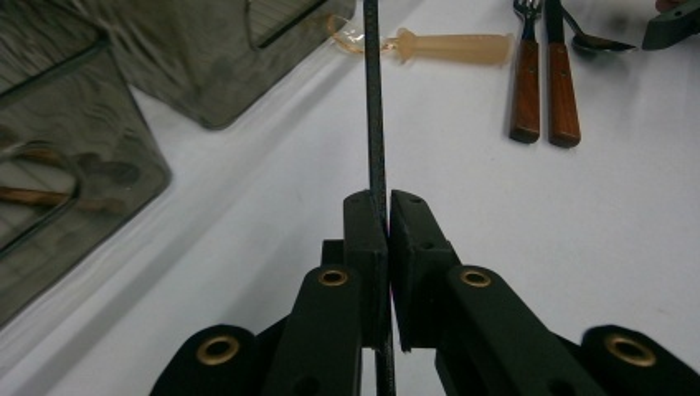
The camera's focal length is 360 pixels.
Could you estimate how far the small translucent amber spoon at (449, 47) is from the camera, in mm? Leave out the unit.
241

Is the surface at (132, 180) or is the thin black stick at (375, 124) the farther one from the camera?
surface at (132, 180)

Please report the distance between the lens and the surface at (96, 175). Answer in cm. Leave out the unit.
13.4

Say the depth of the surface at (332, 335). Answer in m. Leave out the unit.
0.056

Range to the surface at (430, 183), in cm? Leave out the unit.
19.2

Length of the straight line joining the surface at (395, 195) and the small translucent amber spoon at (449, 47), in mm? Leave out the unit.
183

